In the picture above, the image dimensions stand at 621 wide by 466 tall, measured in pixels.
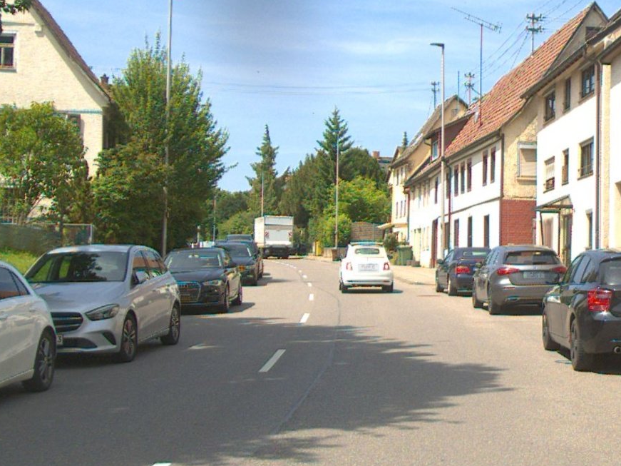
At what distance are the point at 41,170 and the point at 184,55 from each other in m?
12.8

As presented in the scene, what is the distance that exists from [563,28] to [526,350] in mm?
33167

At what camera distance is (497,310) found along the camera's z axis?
79.5ft

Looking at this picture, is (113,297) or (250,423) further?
(113,297)

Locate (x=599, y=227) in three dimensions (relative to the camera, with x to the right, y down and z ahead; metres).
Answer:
(8.42, -0.16, 32.97)

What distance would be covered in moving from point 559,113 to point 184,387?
91.4ft

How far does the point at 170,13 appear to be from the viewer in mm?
42704

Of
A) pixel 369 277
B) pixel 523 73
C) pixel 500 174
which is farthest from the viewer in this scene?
pixel 523 73

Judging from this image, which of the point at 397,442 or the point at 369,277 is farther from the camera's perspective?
the point at 369,277

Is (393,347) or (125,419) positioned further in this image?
(393,347)

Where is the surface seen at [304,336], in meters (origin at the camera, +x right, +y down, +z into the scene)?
(-0.09, 1.67, 19.69)

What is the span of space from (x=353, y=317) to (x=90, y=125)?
774 inches

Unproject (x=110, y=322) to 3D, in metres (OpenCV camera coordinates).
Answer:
(-2.58, 1.12, 15.58)

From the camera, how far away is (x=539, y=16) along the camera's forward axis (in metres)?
51.3

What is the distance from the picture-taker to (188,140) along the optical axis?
42.6m

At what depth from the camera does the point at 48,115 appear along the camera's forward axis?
33891 millimetres

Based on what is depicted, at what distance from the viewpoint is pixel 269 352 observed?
56.1 ft

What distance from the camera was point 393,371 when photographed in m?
14.2

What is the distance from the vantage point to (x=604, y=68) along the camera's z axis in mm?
32887

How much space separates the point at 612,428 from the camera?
9355 mm

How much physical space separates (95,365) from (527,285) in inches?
423

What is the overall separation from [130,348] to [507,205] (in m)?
28.8

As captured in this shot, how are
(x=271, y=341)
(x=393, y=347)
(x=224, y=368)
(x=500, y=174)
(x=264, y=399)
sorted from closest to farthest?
(x=264, y=399) < (x=224, y=368) < (x=393, y=347) < (x=271, y=341) < (x=500, y=174)
